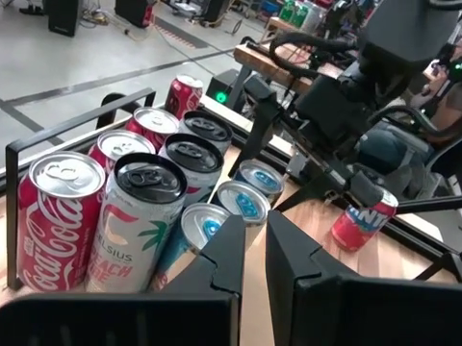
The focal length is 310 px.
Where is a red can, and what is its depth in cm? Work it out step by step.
Location: (185, 95)
Endpoints: (169, 91), (199, 103)
Apparent span = √((199 - 169)² + (103 - 91)²) = 32 px
Actual span ≈ 6.3 cm
Depth = focal length × actual span / apparent span = 310 × 6.3 / 32 = 61.0 cm
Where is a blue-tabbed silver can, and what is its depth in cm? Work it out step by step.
Location: (255, 173)
Endpoints: (240, 164), (281, 193)
Apparent span = √((281 - 240)² + (193 - 164)²) = 50 px
Actual span ≈ 4.9 cm
Depth = focal length × actual span / apparent span = 310 × 4.9 / 50 = 30.4 cm
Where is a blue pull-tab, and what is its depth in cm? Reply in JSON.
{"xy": [244, 202], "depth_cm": 26.9}
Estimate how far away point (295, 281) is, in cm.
6.4
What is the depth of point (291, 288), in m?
0.07
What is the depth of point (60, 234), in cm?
23.8
